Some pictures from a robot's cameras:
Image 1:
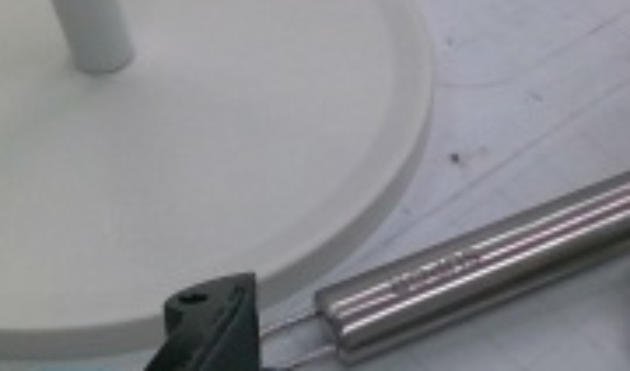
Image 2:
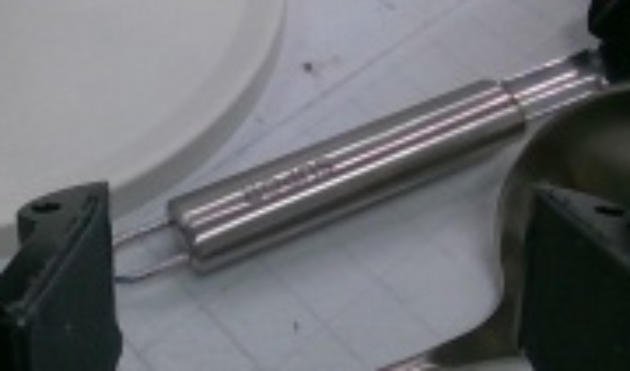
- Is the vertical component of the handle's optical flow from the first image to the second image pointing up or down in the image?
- Up
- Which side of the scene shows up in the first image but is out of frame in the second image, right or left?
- Left
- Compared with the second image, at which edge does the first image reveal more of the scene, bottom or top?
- Top
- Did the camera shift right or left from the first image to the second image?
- Right
